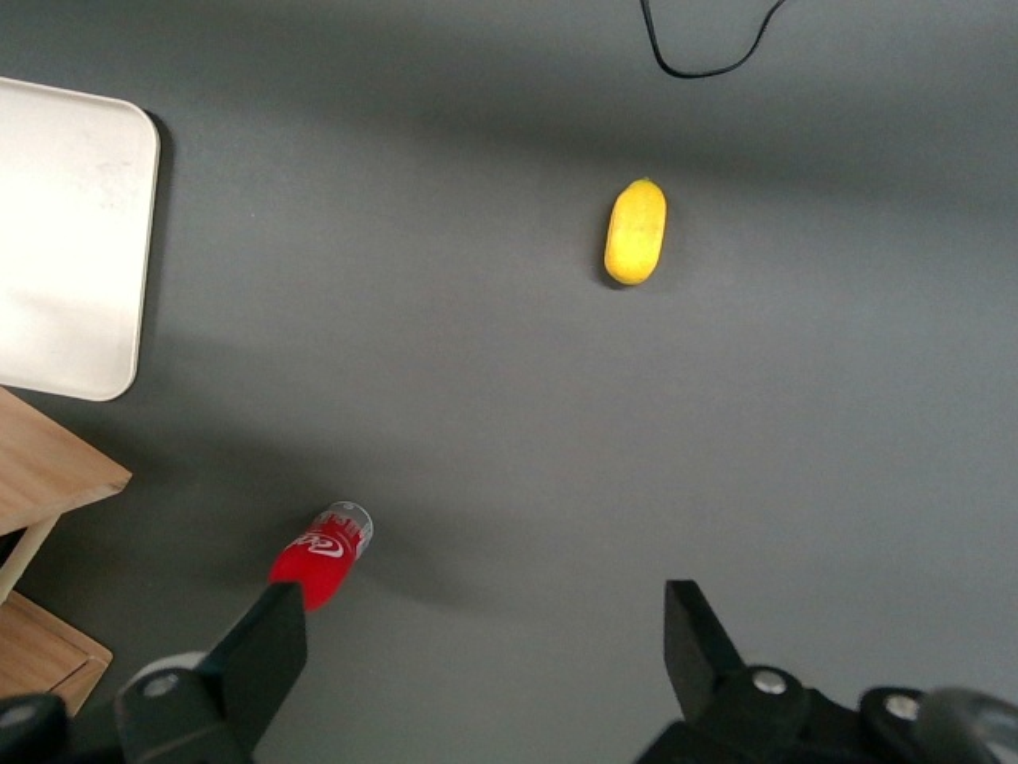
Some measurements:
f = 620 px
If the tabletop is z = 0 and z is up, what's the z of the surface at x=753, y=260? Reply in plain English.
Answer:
It's 0.0 inches up.
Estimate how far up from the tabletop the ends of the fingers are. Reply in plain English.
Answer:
The drop is 16.5 inches.
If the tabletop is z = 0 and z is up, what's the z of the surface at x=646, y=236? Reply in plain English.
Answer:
Its height is 1.9 inches.
